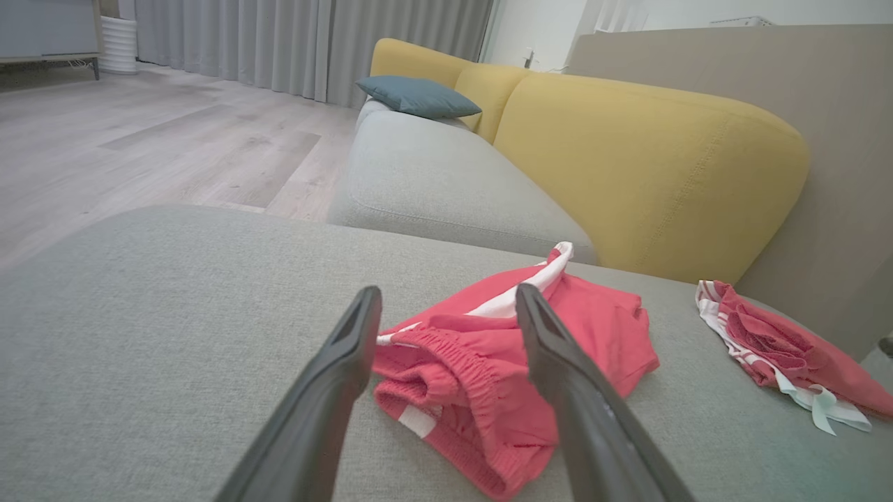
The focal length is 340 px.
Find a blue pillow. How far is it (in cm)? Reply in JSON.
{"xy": [416, 96], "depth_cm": 157.4}
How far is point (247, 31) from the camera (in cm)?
299.1
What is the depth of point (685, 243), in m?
0.67
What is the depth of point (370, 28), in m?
3.16
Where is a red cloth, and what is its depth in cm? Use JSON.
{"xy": [811, 361], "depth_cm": 33.7}
